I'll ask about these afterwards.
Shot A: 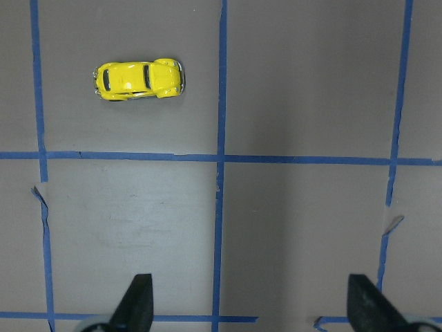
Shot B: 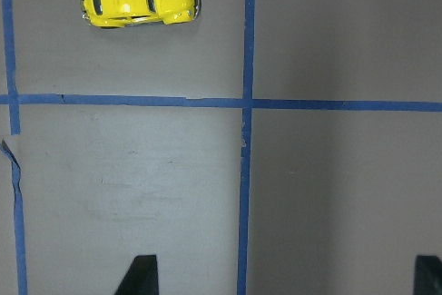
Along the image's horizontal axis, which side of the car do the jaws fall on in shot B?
Right.

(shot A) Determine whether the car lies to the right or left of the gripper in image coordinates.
Left.

